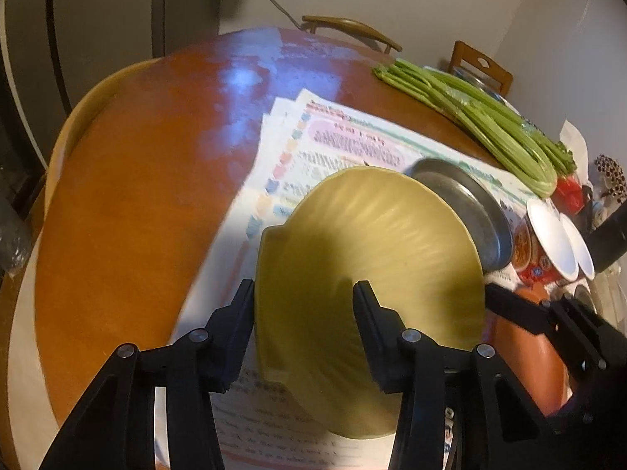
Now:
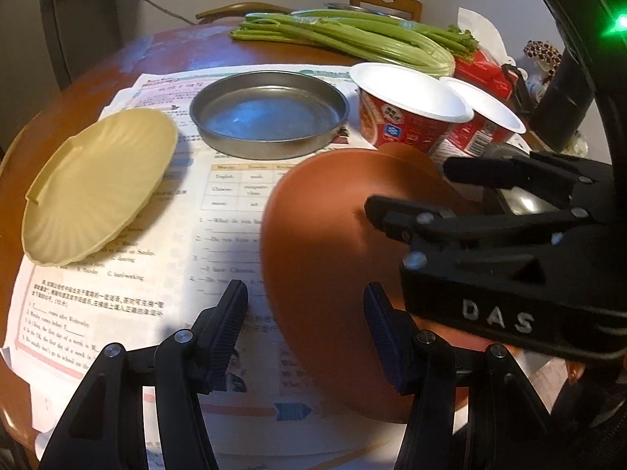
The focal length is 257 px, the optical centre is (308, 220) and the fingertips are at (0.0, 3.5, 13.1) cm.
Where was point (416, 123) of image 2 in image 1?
[553, 274]
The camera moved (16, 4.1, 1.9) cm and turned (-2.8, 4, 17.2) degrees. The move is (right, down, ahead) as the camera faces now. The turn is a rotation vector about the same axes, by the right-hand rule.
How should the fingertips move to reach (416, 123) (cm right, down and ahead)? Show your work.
Match in image 1: (553, 274)
Lens distortion: too large to triangulate
Estimated depth ≈ 15.8 cm
Right of the camera ≈ 7.5 cm
Down from the camera ≈ -6.7 cm
From the fingertips = (right, down, depth) − fingertips = (7.5, -6.7, 15.8) − (0.0, 3.5, 13.1) = (7.5, -10.2, 2.7) cm
Between the fingers? no
